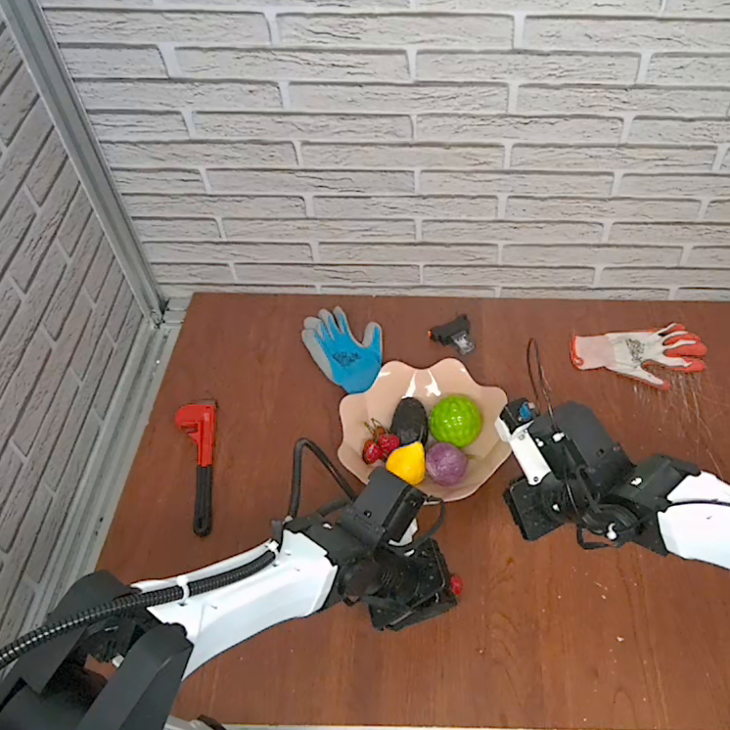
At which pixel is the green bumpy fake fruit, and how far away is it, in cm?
(456, 421), 99.4 cm
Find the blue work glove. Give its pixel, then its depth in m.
(351, 365), 1.144 m
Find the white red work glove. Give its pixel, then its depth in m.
(641, 354), 1.177 m
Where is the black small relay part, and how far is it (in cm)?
(457, 333), 118.7 cm
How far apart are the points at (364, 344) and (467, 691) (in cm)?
56.3
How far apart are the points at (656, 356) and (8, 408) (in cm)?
93.4
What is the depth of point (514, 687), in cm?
84.2
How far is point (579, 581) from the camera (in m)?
0.931
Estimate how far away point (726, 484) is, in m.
0.597
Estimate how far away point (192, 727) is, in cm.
58.6
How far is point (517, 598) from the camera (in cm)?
91.5
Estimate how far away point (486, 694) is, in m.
0.839
